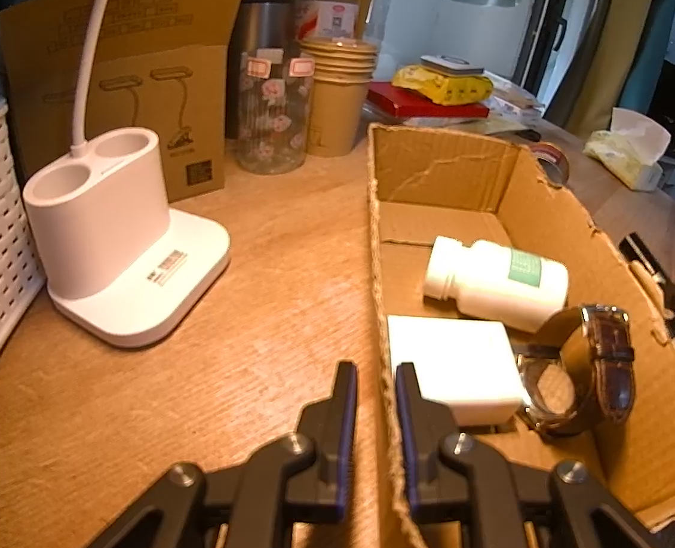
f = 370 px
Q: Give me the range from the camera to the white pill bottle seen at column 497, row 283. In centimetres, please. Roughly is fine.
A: 17 cm
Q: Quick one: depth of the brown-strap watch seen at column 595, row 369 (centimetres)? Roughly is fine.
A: 10 cm
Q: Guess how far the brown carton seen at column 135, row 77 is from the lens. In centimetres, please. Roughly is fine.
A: 19 cm
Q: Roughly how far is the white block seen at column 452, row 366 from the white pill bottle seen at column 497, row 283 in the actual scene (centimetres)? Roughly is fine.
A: 6 cm
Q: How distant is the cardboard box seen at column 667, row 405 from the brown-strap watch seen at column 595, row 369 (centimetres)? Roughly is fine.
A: 5 cm
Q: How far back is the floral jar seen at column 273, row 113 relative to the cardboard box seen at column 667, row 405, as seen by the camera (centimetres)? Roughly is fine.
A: 17 cm
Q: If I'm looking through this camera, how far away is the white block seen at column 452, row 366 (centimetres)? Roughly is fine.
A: 14 cm
